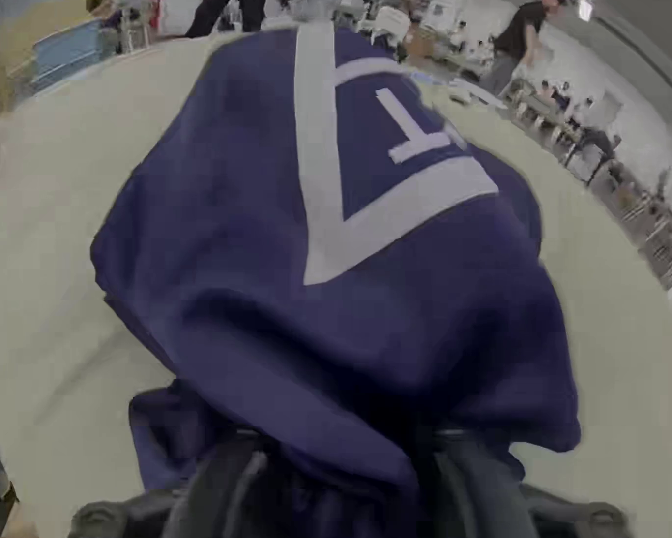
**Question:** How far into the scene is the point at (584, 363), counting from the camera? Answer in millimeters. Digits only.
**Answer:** 198

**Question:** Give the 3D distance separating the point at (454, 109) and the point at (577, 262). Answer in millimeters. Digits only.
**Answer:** 498

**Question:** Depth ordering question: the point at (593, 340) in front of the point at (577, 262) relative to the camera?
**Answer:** Yep.

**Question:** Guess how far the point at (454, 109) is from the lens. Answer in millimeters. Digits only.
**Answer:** 611

